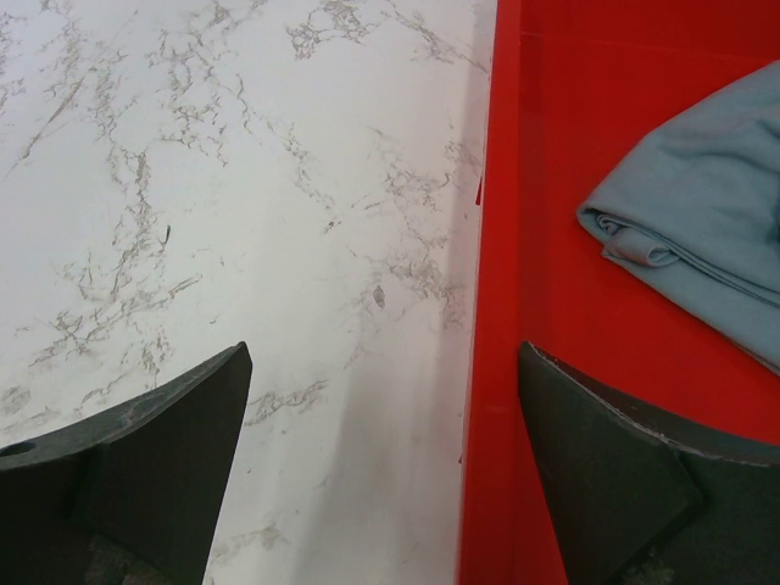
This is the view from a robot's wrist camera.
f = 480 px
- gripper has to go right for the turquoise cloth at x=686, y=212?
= yes
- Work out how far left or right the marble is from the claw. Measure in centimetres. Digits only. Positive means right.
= -9.4
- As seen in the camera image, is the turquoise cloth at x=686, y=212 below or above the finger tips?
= above
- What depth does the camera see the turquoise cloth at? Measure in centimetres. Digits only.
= 25.0
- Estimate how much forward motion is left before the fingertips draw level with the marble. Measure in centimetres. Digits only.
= 17.0
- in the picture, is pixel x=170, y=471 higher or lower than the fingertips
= lower
